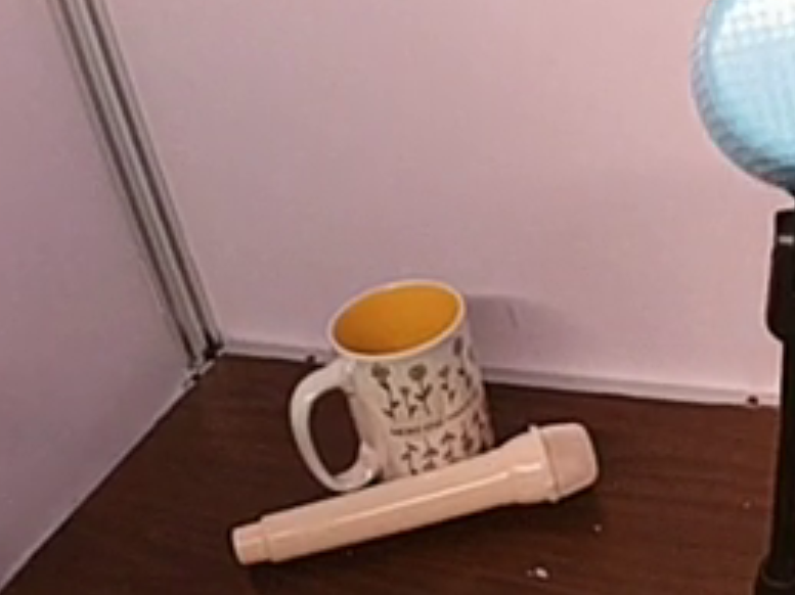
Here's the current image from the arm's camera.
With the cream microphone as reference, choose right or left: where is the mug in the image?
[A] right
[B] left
B
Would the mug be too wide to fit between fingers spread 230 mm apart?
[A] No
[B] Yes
A
